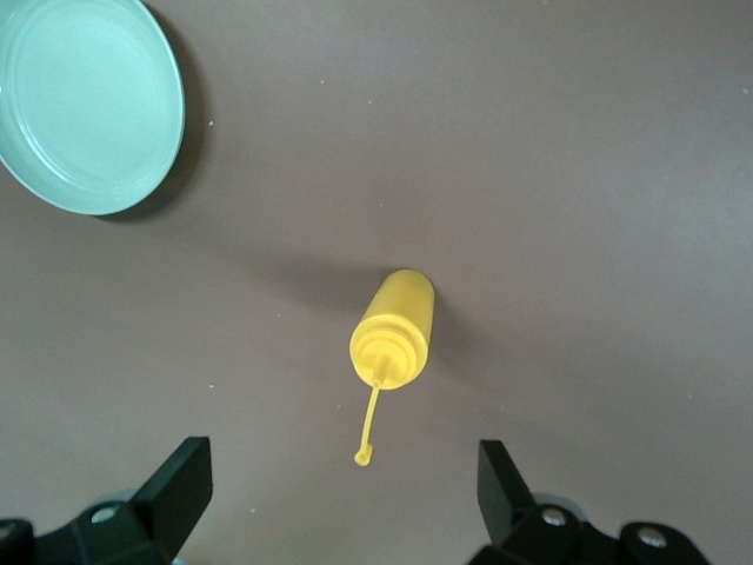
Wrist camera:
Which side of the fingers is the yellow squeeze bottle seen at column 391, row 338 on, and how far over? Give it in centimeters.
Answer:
1.9 centimeters to the right
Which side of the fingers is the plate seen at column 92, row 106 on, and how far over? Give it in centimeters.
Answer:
24.5 centimeters to the left
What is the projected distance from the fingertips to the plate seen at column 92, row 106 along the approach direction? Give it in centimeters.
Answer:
roughly 26.7 centimeters
